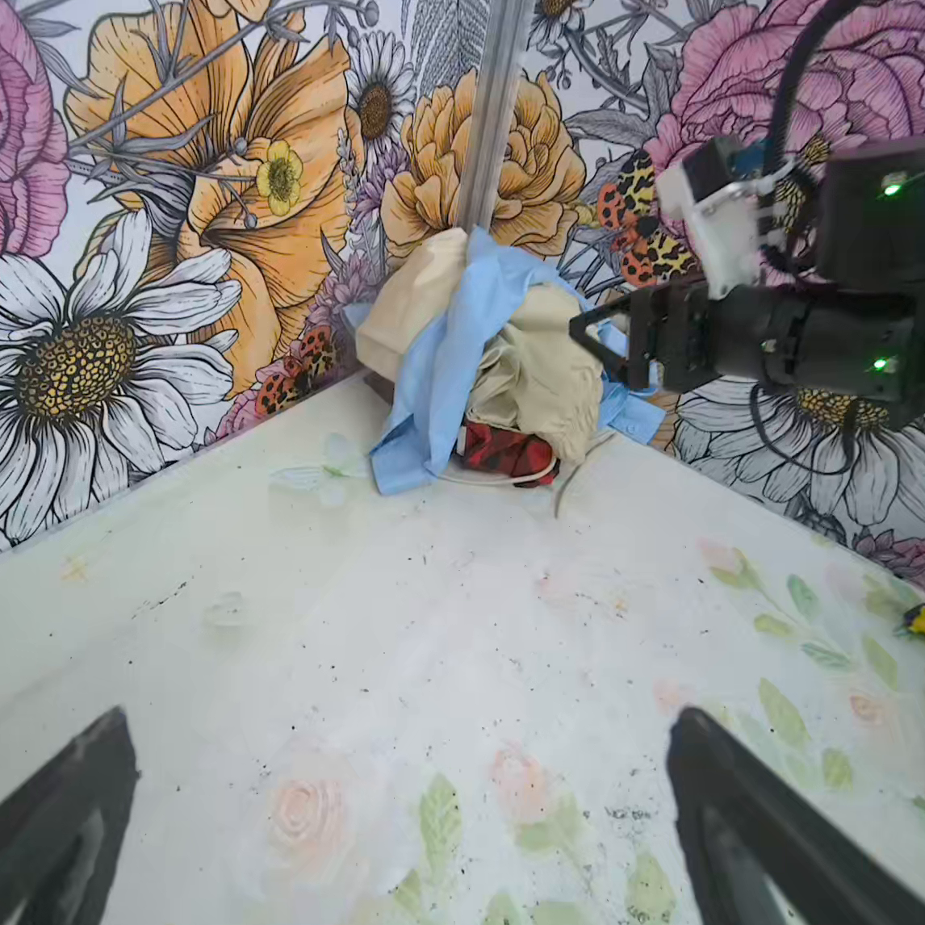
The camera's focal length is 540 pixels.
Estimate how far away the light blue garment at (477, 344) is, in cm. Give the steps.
Physical span: about 27.9 cm
Edge pixels: (396, 492), (528, 253)
Apparent span = sqrt((528 - 396)^2 + (492 - 253)^2) = 273 px
Distance from the camera = focal length * physical span / apparent span = 540 * 27.9 / 273 = 55.2 cm
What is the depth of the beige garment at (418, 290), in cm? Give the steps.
Physical span: about 18.0 cm
Edge pixels: (365, 365), (463, 230)
Apparent span = sqrt((463 - 365)^2 + (365 - 230)^2) = 167 px
Distance from the camera = focal length * physical span / apparent span = 540 * 18.0 / 167 = 58.2 cm
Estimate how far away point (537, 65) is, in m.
0.691
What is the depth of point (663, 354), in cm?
36.5
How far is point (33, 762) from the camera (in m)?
0.357
